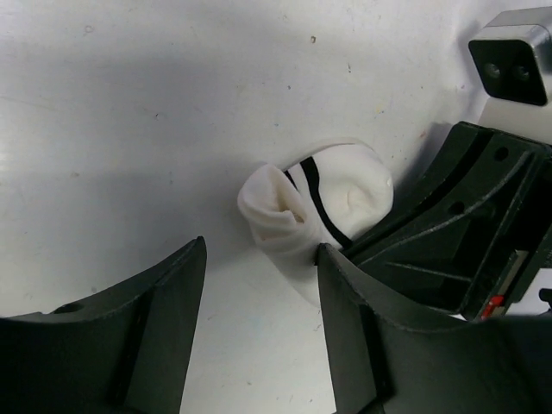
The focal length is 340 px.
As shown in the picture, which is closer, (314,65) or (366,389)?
(366,389)

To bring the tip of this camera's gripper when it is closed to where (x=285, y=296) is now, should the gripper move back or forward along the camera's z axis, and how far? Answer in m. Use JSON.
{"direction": "forward", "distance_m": 0.055}

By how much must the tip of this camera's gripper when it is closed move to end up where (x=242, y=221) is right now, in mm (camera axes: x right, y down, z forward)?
(-10, -12, 17)

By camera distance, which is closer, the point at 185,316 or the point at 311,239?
the point at 185,316

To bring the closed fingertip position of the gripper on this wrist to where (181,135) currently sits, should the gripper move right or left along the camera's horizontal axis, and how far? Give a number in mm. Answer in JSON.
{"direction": "left", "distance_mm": 31}

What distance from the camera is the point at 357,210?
196mm

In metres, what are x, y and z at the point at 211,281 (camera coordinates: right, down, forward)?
(-0.032, 0.037, 0.171)

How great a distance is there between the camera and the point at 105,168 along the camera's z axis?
125mm

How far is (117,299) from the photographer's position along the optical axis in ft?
0.270

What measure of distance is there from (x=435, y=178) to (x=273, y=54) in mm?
116

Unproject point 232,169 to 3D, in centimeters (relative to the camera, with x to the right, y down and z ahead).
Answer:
(-1.9, -1.8, 15.2)

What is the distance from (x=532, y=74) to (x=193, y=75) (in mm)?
163

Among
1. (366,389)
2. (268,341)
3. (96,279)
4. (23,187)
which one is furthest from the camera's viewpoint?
(268,341)

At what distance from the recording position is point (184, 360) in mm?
115

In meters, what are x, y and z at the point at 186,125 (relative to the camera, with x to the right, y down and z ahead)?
(-0.035, -0.033, 0.134)

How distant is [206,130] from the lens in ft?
0.457

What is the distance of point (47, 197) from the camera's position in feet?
0.388

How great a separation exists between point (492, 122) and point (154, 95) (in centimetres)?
19.1

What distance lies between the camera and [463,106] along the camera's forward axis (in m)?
0.223

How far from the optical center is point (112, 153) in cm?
12.4

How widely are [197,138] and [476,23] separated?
0.182 meters

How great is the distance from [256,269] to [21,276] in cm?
10.4

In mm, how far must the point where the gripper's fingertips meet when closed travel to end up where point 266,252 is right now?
14

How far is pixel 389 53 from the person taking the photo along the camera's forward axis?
0.173m

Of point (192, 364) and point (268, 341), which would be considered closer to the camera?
point (192, 364)

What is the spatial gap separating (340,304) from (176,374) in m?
0.057

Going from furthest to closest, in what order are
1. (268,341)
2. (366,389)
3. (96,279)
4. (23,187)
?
(268,341), (96,279), (23,187), (366,389)
